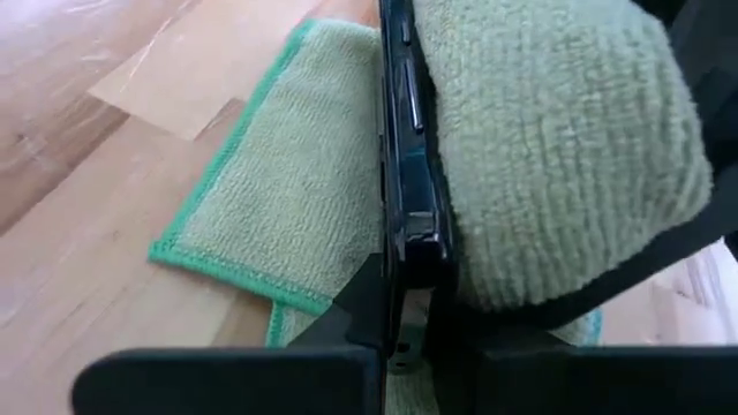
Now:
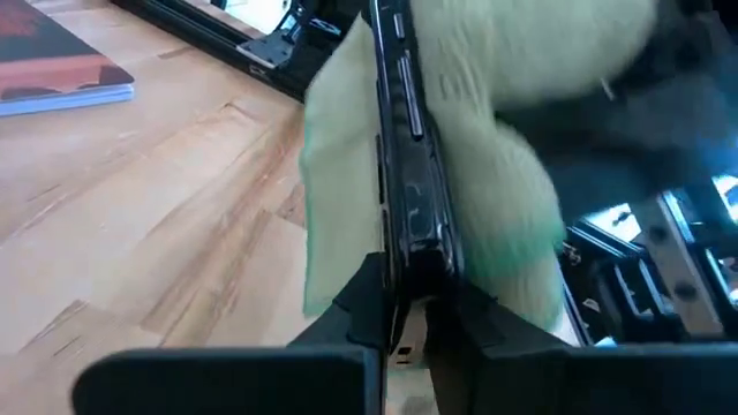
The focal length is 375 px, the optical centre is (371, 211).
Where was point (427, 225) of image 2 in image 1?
moved
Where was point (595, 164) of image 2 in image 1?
out of view
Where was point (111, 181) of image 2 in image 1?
out of view
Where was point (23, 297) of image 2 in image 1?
[182, 93]
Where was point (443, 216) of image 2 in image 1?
moved
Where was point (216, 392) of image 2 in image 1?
on the gripper
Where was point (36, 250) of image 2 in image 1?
[182, 49]
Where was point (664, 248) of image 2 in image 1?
out of view
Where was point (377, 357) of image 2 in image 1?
on the gripper
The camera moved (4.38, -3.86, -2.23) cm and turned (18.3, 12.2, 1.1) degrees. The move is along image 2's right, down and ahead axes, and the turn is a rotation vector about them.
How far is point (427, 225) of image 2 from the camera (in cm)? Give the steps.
Match in image 1: it moved, so can't triangulate
Depth by eye ≈ 7.7 cm
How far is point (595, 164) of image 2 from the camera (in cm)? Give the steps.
Match in image 1: out of view, so can't triangulate
Depth by eye ≈ 13.2 cm
